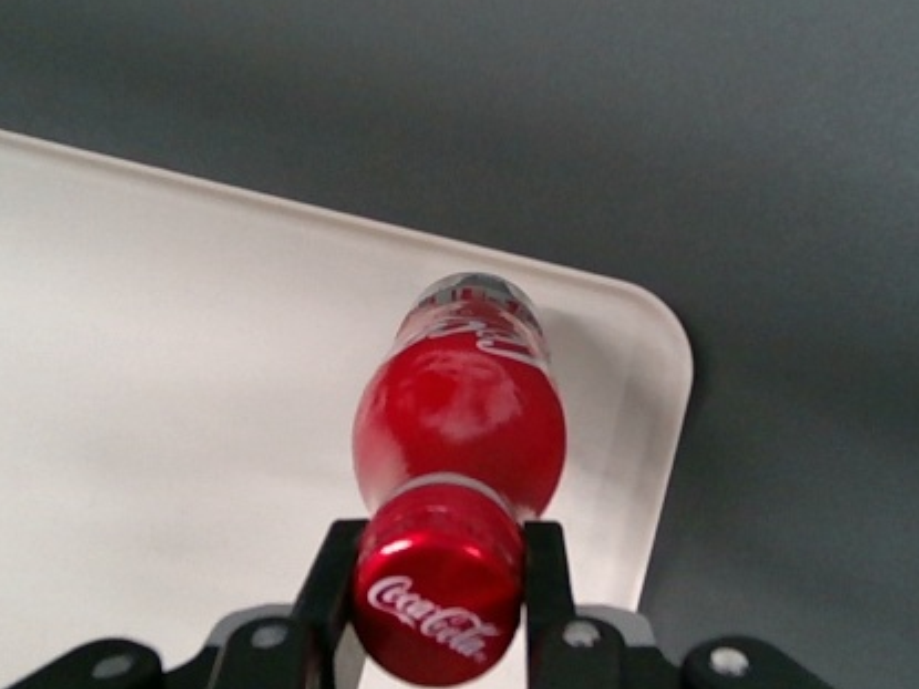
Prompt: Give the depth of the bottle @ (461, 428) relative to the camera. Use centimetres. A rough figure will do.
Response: About 18cm.

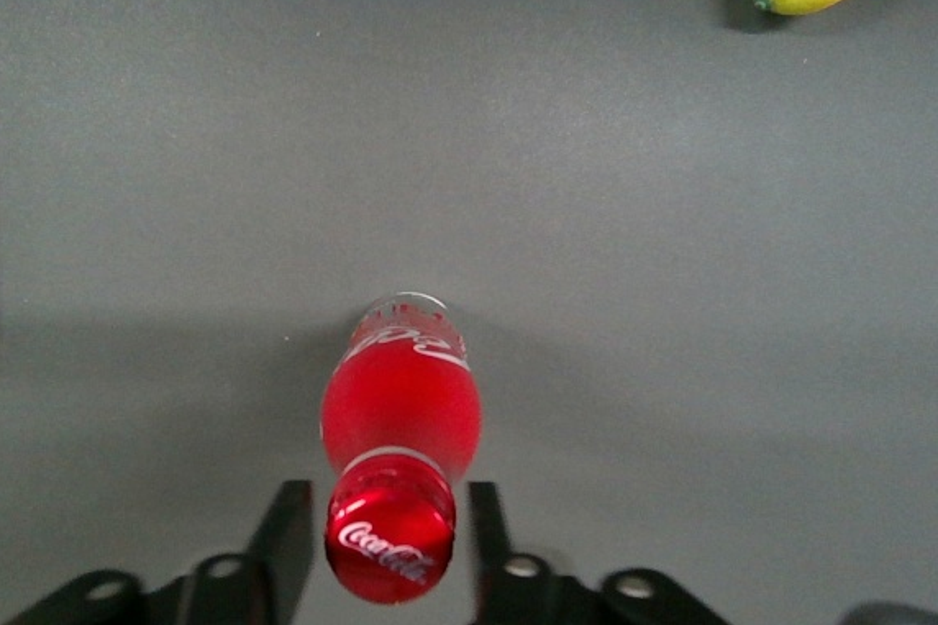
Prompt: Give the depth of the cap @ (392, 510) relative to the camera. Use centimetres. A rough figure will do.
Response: About 13cm.

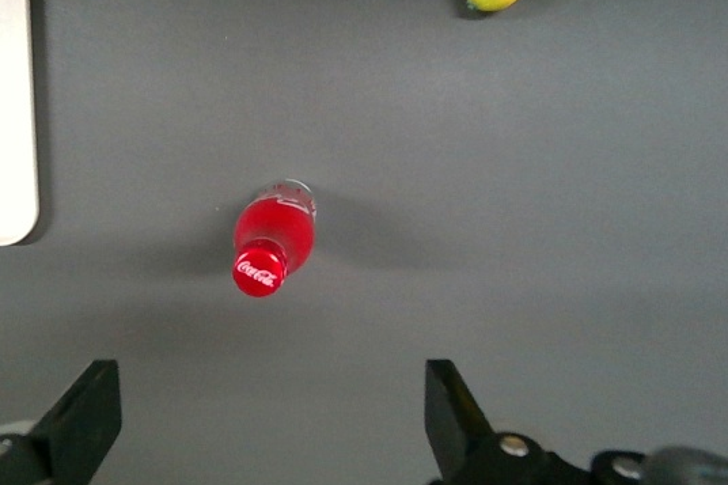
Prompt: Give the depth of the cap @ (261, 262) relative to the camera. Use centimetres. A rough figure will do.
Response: About 27cm.

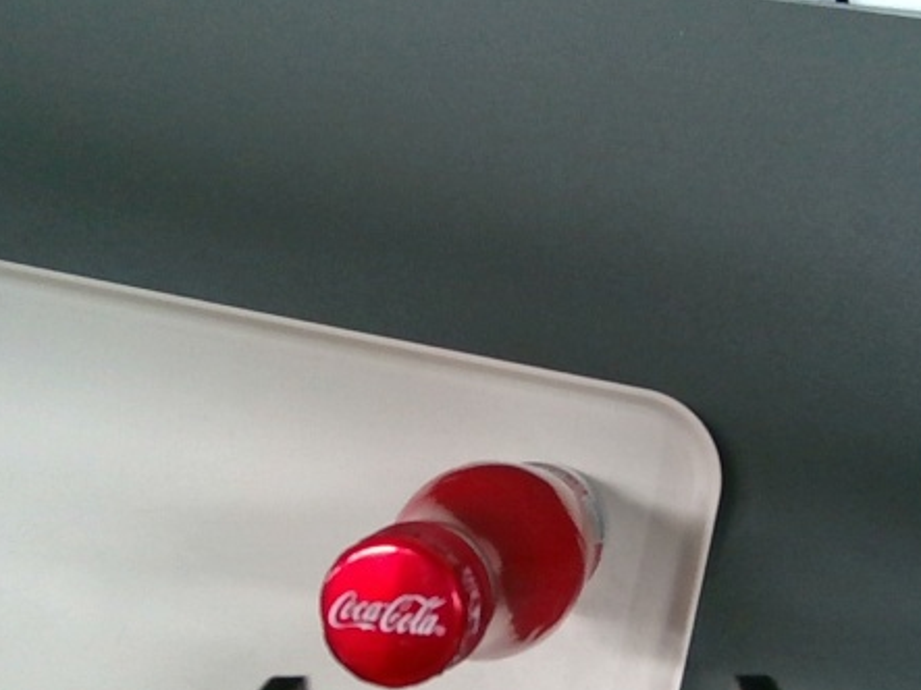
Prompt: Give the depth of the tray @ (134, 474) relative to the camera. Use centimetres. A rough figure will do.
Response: About 34cm.

